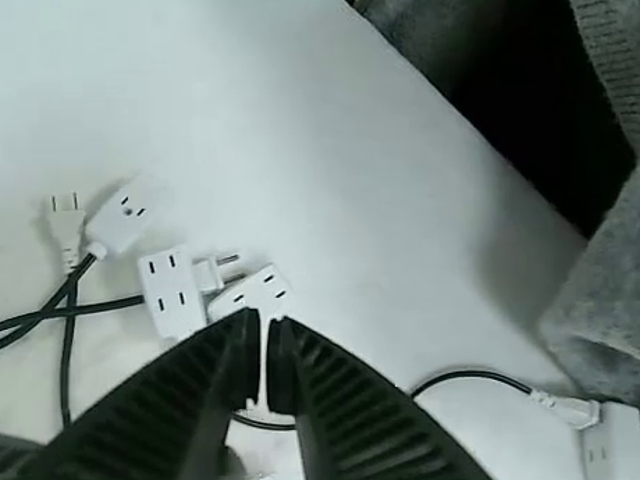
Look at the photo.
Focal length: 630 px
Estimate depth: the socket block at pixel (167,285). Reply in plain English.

Somewhere near 36 cm.

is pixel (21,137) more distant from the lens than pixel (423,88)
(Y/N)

N

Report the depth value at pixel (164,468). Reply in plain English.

Approximately 8 cm.

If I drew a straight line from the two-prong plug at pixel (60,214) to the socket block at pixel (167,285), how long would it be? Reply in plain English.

It comes to 8 cm.

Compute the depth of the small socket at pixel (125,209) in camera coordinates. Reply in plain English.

It's roughly 39 cm from the lens.

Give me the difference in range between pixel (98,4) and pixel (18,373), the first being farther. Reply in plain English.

Around 12 cm deeper.

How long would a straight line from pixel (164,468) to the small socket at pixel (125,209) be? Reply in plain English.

33 cm or so.

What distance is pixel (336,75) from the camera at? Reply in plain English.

I'd say 48 cm.

